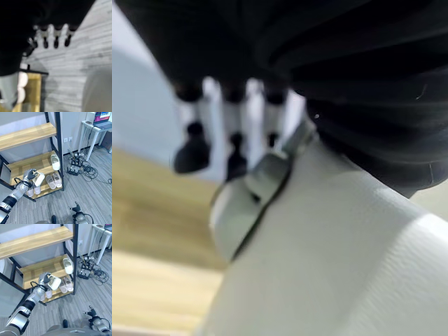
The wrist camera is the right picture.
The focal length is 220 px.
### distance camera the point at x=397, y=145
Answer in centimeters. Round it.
7

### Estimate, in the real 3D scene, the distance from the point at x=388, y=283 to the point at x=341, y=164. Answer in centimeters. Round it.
4

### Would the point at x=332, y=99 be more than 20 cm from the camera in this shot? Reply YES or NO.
NO

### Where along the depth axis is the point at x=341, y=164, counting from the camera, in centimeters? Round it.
8

